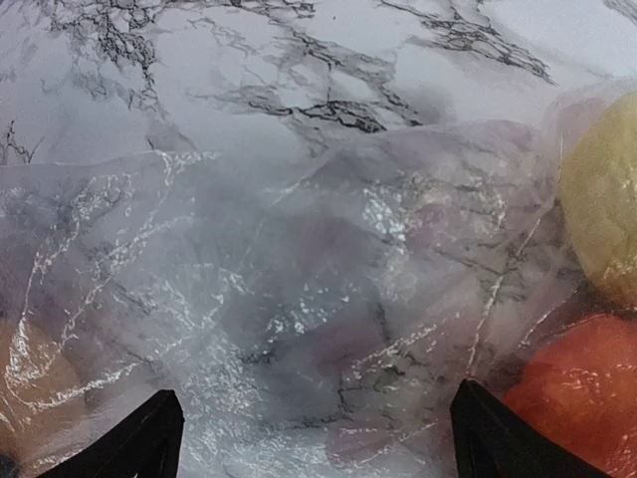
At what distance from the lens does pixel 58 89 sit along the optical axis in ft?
0.557

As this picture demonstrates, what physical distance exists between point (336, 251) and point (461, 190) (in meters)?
0.055

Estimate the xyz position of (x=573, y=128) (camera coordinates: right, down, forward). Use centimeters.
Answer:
(12.0, -4.9, 12.0)

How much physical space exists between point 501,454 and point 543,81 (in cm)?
15.4

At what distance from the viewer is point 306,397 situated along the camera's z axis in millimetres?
123

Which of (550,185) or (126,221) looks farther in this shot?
(126,221)

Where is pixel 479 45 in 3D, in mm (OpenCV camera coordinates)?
(80, -90, 132)

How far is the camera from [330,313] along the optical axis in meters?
0.126

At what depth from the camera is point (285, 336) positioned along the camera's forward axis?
0.127m

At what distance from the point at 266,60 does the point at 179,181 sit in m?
0.069

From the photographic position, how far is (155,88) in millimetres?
154

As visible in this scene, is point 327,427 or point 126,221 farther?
point 126,221

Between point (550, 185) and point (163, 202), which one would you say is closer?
point (550, 185)

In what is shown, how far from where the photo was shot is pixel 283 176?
0.447 ft

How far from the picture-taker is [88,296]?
0.143m

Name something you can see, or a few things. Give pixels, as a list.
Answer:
- orange toy fruit [582, 398]

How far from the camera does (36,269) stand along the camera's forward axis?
151mm

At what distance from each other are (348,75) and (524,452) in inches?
5.82
